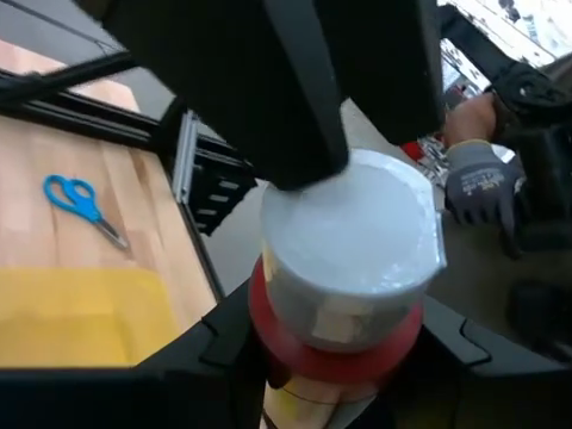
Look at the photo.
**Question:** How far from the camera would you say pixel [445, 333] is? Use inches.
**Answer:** 2.7in

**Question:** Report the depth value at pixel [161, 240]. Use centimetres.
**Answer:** 52.7cm

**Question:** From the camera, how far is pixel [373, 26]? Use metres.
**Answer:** 0.072m

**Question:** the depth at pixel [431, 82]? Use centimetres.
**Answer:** 7.0cm

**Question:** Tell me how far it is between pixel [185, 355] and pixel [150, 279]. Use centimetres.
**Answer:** 35.3cm

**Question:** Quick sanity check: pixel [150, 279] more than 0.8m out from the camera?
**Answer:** no

